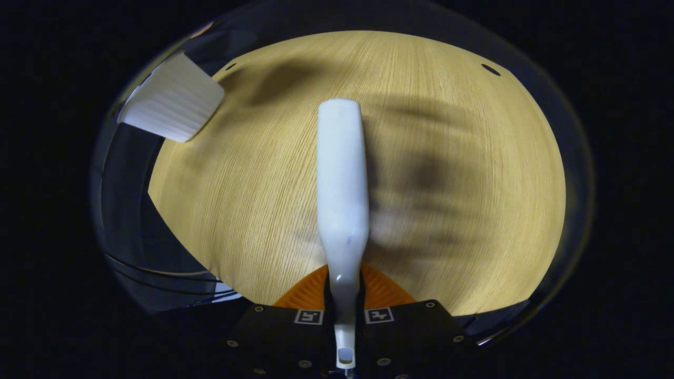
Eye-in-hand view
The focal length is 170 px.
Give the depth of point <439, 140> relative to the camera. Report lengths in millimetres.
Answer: About 139 mm
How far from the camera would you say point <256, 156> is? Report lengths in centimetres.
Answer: About 18.1 cm
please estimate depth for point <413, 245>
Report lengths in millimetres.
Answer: About 145 mm
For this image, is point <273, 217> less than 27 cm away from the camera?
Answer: Yes
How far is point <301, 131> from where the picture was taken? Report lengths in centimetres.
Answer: About 17.0 cm
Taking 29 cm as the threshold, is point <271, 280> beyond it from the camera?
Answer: No
